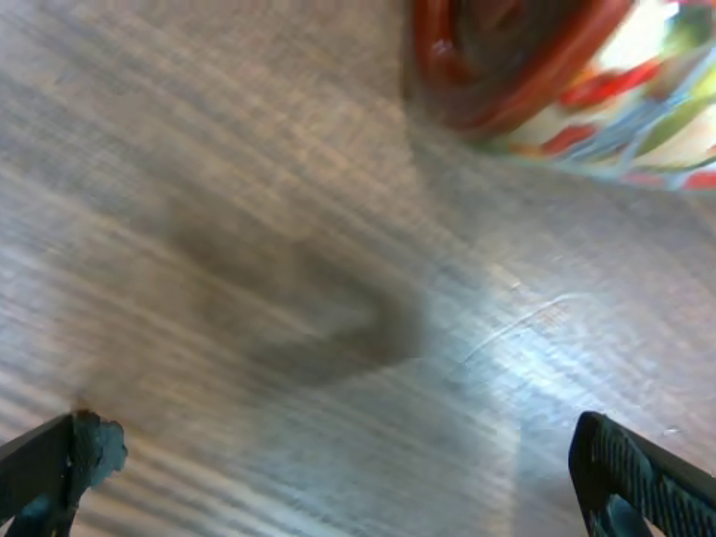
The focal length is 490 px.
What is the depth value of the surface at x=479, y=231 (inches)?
4.7
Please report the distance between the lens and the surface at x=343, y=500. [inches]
4.7
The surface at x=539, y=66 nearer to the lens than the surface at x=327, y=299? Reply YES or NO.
YES.
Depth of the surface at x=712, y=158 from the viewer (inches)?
2.6
